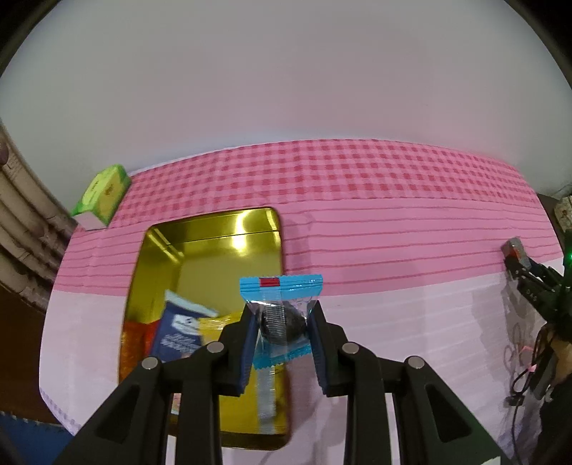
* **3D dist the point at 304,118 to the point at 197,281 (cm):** 32
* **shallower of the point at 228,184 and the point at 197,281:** point at 197,281
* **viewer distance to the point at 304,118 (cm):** 34
